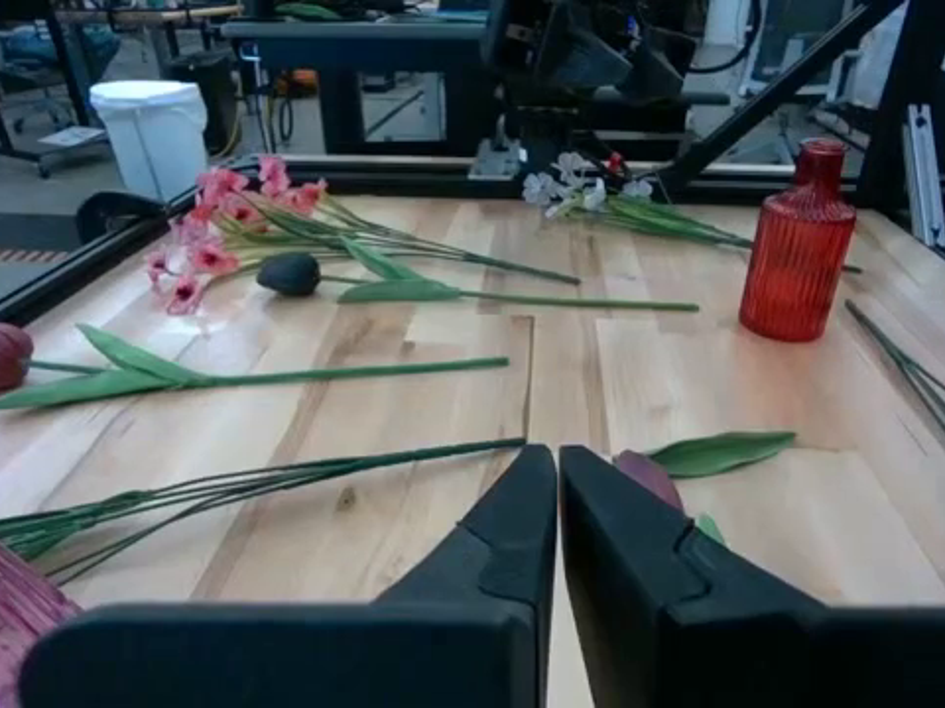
Measured across, the red vase located at column 806, row 223 comes to 2 inches.
The distance of the green leaf located at column 107, row 384 from the red vase located at column 806, row 223 is about 17 inches.
The object referred to as the red vase located at column 806, row 223 is roughly 5 inches long.
